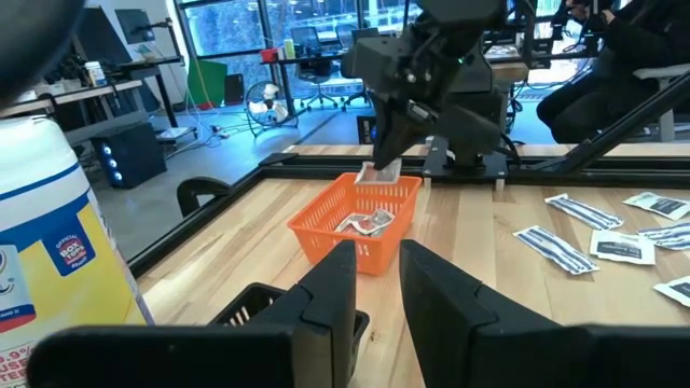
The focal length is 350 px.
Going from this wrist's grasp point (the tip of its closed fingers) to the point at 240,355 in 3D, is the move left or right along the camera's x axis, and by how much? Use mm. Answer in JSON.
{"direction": "left", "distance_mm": 21}

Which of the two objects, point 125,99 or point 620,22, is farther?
point 125,99

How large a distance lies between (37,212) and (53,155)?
3.9 cm

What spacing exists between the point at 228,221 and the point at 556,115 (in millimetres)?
1874

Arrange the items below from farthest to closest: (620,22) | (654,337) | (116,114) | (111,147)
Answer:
1. (116,114)
2. (111,147)
3. (620,22)
4. (654,337)

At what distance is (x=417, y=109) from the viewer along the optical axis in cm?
32.5

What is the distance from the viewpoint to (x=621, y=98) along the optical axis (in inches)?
60.53

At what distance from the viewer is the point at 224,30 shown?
14.898 feet

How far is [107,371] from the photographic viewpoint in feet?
0.118

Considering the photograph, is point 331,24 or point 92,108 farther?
point 331,24

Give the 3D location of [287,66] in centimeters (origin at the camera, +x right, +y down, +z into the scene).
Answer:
(-78.1, -170.6, 453.6)

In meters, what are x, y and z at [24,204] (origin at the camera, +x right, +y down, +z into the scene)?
(-0.185, 0.004, 0.198)

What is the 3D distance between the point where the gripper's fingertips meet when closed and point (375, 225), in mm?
358

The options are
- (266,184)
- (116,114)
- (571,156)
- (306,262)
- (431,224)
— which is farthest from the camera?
(116,114)

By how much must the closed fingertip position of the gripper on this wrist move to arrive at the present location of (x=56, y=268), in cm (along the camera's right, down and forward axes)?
(-19.1, 2.5, 10.5)

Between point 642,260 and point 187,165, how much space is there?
12.557 feet

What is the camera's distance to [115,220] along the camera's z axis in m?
2.675

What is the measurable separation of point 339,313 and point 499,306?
0.030 meters

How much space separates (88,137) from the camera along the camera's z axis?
10.259ft

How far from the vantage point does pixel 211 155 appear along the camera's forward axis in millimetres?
3801

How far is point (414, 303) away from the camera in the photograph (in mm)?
89

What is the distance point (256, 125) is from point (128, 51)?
1595 millimetres

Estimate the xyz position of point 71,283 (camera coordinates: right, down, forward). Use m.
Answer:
(-0.178, 0.056, 0.223)

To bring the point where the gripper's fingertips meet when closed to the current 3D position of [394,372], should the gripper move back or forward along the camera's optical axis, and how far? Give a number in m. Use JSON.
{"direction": "forward", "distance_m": 0.164}

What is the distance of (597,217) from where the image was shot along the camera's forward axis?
0.430 metres

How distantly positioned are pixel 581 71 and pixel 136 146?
3.559 metres

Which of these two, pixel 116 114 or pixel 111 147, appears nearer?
pixel 111 147
